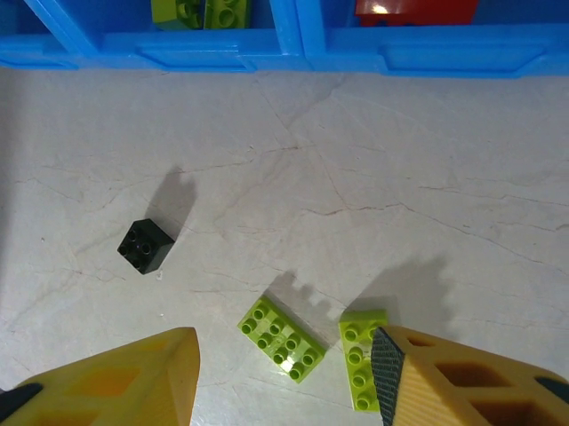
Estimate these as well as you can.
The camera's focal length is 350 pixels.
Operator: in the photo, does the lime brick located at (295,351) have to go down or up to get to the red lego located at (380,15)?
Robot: up
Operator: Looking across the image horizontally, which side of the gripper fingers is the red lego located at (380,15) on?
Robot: right
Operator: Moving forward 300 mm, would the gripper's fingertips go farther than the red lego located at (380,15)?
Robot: yes
